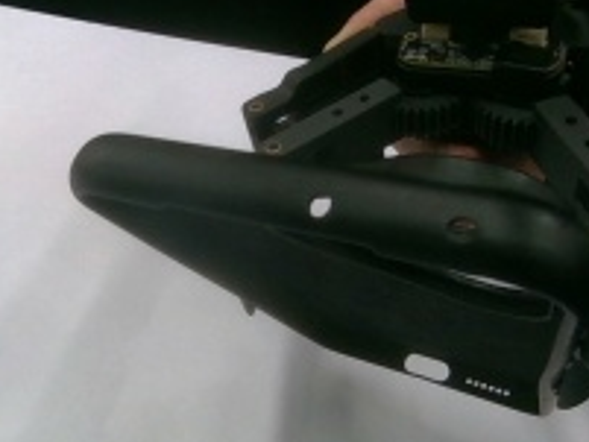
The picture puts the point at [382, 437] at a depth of 9.7 inches.
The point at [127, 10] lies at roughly 40.2 inches from the camera.
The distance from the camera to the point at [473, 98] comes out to 7.6 inches.
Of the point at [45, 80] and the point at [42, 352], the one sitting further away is the point at [45, 80].
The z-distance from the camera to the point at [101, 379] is 9.6 inches.
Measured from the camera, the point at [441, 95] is 7.8 inches away.
